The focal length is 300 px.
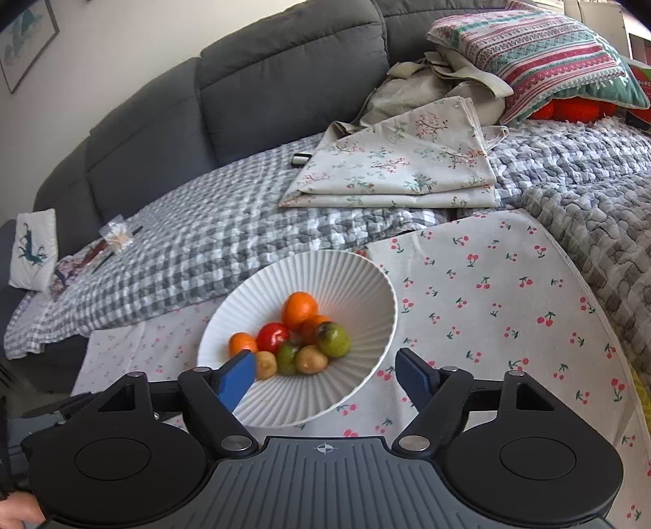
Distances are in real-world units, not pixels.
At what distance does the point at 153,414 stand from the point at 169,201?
868 mm

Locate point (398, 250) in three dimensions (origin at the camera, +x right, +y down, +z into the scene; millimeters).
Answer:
(84, -36, 345)

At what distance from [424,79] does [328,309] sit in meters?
0.514

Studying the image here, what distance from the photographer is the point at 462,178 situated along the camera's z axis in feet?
1.136

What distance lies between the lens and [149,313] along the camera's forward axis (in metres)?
0.461

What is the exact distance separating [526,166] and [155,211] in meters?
0.900

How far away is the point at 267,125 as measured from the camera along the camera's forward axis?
0.746 m

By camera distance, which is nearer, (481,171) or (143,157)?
(481,171)

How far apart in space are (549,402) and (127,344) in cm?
57.0

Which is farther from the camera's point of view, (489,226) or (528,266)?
(489,226)

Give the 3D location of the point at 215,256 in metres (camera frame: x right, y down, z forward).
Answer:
(-0.167, -0.038, 0.438)

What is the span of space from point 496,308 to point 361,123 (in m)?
0.479

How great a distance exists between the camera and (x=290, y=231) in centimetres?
41.3

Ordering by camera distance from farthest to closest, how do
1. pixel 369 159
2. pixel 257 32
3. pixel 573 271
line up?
pixel 257 32 → pixel 369 159 → pixel 573 271

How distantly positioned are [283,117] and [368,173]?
461mm

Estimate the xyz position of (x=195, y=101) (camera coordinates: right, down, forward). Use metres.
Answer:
(-0.416, -0.576, 0.780)

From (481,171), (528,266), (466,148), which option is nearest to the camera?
(528,266)

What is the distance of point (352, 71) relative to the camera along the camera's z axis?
646mm

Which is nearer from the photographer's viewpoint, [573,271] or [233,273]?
[573,271]

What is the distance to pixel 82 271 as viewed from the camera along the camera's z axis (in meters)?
0.759

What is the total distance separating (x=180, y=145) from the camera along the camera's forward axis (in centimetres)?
81.7

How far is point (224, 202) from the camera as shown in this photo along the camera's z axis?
0.548 metres

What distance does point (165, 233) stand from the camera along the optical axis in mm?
548
